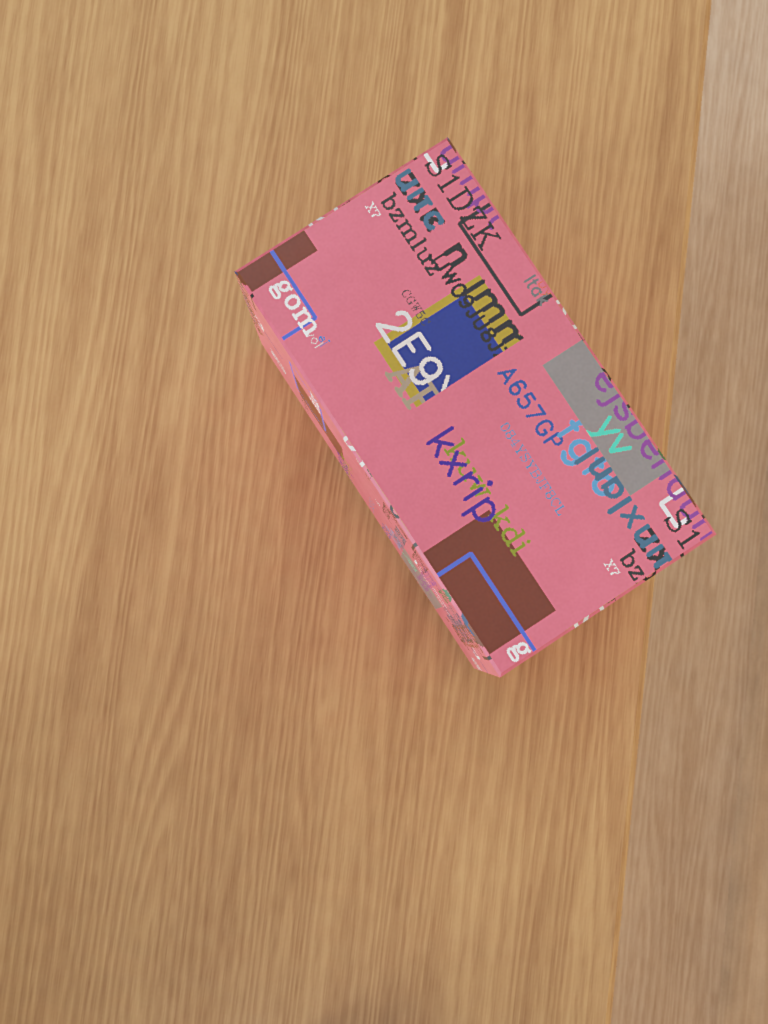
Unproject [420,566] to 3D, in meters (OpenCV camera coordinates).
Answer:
(0.009, 0.014, 0.324)

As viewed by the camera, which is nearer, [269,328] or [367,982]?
[269,328]

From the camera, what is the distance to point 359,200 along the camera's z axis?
12.13 inches

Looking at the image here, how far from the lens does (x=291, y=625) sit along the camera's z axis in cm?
37.7

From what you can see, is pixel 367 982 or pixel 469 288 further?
pixel 367 982

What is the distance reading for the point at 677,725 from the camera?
125.7 cm

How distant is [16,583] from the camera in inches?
14.84

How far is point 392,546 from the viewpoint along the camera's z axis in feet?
1.243

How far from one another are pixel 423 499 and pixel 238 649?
10.1cm

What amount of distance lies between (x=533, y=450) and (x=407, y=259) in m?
0.055

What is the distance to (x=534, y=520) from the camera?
0.301 meters

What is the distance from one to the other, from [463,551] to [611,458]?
4.2cm

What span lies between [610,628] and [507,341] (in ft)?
0.364

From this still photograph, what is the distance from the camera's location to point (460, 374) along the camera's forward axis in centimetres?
30.4

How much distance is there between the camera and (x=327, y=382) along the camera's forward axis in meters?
0.304

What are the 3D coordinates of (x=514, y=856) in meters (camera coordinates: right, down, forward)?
(0.038, 0.101, 0.371)
